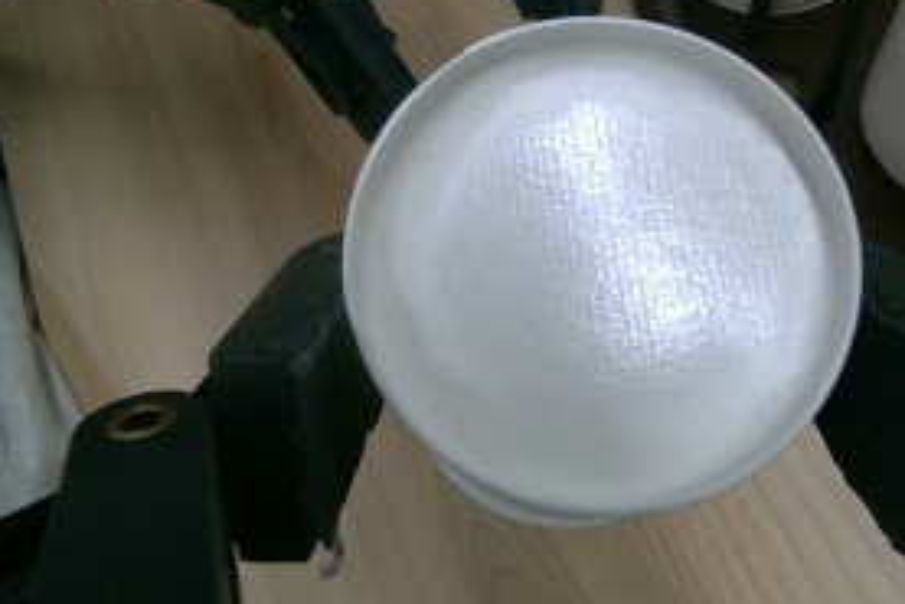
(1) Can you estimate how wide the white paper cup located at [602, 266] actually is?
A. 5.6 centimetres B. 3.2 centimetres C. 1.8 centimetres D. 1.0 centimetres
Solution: A
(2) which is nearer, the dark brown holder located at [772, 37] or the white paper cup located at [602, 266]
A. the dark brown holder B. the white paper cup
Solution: B
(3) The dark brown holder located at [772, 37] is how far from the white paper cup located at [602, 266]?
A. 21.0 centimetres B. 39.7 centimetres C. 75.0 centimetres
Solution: A
